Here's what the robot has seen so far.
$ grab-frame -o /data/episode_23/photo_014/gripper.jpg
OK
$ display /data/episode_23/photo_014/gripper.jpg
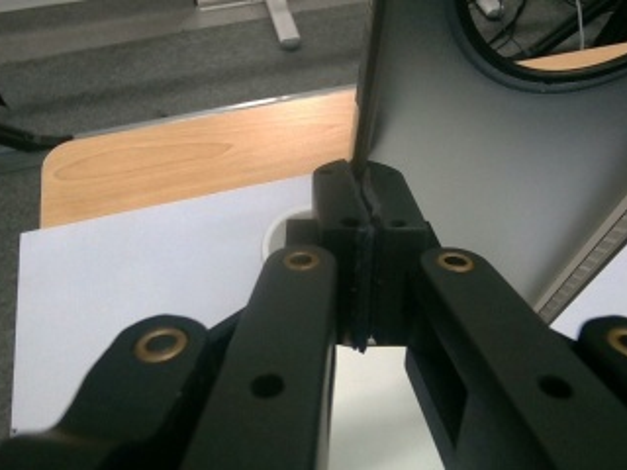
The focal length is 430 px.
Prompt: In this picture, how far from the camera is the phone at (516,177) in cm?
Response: 13.8 cm.

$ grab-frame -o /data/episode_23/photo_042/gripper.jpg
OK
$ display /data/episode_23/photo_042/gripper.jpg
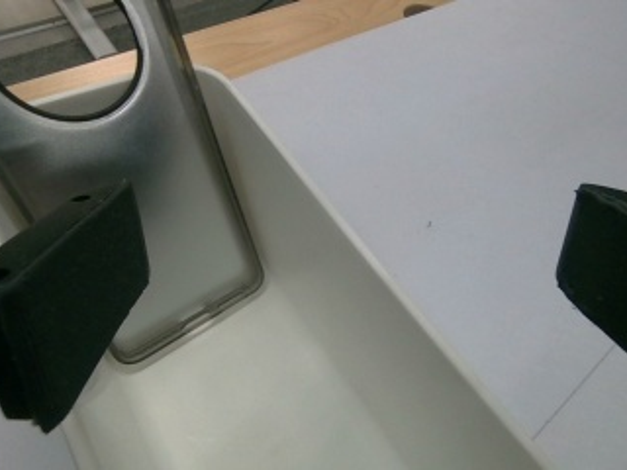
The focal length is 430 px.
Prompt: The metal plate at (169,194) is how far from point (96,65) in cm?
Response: 23.1 cm.

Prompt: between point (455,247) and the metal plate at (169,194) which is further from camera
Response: Point (455,247).

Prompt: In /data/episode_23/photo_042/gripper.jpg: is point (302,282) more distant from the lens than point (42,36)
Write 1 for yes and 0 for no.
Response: 0

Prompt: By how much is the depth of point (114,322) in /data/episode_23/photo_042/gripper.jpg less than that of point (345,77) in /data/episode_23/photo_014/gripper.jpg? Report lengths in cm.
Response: 127.0 cm.

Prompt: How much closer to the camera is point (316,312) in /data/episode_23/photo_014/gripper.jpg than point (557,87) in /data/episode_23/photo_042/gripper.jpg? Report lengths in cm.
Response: 29.5 cm.

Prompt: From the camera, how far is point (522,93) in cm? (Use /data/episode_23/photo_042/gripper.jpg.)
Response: 35.2 cm.

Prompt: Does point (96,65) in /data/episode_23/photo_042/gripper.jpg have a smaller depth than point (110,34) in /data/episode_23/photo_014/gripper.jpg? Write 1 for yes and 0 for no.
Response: 1

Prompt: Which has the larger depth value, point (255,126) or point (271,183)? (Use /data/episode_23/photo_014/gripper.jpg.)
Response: Point (255,126).

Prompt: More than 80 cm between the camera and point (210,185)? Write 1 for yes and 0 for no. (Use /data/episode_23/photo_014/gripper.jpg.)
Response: 0

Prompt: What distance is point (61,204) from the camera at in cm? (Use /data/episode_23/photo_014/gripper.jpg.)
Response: 32.5 cm.

